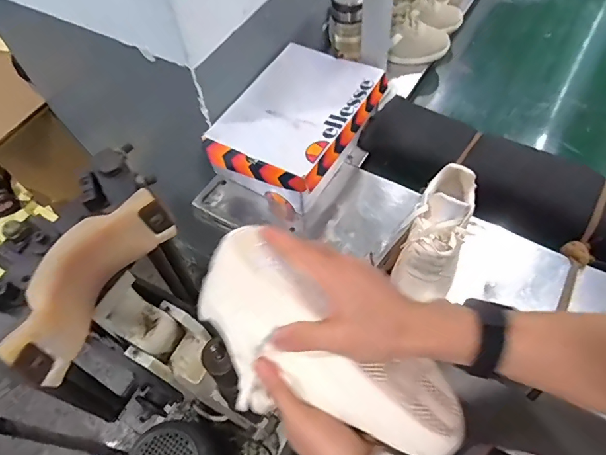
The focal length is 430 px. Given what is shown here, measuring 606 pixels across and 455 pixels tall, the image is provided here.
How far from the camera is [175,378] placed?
2.079 ft

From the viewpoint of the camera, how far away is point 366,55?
0.836 metres

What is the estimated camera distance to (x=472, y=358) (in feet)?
1.103

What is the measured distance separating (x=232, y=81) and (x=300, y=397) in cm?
62.1

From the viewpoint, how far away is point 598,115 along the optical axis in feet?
3.181

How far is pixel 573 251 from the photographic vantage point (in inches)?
29.43

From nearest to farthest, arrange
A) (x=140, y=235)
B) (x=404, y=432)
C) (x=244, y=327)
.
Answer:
(x=404, y=432)
(x=244, y=327)
(x=140, y=235)

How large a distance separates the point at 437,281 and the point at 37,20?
88.4 cm

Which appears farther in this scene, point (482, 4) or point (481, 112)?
point (482, 4)

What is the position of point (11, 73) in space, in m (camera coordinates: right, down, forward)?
(-0.843, -0.446, 1.229)

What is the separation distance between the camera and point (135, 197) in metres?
0.426

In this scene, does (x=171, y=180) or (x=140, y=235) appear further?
(x=171, y=180)

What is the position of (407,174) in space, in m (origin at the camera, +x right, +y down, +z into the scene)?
(0.209, -0.105, 0.874)

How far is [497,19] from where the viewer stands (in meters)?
1.107

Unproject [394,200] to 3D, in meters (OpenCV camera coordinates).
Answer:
(0.177, -0.053, 0.847)

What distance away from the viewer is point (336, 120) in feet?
2.561

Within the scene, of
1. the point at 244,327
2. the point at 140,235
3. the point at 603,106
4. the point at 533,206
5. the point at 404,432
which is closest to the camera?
the point at 404,432

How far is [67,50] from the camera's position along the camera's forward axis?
0.869 m

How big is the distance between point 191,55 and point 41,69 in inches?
21.74

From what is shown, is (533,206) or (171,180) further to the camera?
(171,180)

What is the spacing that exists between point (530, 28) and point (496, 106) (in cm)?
28.2

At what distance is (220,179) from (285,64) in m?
0.268

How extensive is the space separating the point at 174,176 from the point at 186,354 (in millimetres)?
536
